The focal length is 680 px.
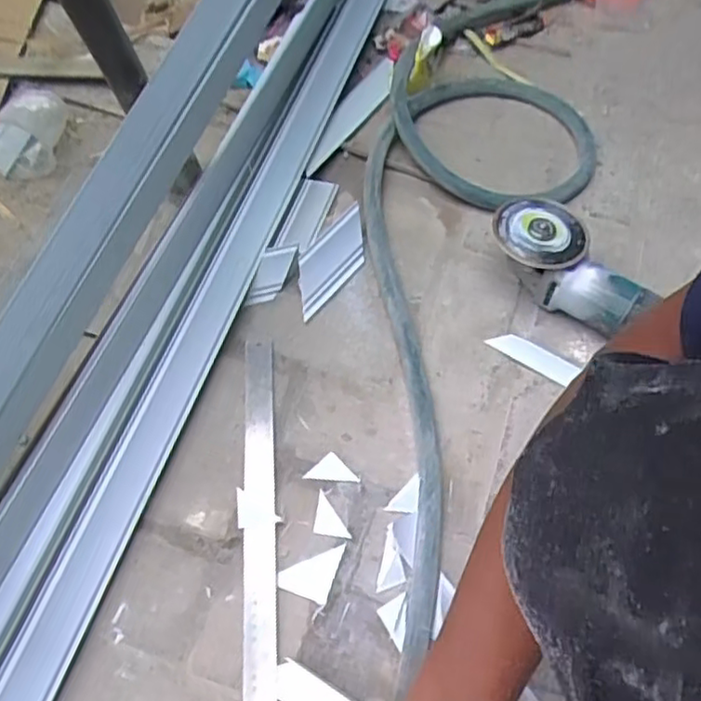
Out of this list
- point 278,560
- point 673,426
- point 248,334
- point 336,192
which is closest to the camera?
point 673,426

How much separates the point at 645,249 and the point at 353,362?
1.303 feet

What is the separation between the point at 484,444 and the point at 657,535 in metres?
0.508

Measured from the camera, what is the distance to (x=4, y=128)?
2.769ft

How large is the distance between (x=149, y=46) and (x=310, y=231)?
0.404 meters

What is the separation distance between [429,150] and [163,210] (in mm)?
342

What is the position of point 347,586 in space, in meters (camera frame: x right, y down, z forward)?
(-0.003, 0.216, 0.618)

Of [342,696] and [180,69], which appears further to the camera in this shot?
[180,69]

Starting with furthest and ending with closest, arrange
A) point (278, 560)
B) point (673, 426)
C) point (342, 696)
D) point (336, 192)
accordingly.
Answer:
point (336, 192)
point (278, 560)
point (342, 696)
point (673, 426)

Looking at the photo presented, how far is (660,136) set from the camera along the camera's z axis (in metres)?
0.936

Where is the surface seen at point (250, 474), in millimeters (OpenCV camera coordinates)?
(-98, 122, 665)

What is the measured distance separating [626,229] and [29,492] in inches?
29.48

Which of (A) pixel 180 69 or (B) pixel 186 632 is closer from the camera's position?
(B) pixel 186 632

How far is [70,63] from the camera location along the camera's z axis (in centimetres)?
92.9

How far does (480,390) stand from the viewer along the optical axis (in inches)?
28.07

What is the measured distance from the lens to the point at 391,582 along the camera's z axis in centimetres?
61.7

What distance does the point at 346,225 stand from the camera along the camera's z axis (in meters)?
0.803

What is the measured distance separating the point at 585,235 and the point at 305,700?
54.5 centimetres

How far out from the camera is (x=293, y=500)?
652 mm

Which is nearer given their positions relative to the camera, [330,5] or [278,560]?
[278,560]

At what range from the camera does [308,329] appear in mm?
759

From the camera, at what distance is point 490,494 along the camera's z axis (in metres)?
0.656

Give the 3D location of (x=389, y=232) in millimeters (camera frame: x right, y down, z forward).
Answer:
(47, -143, 819)
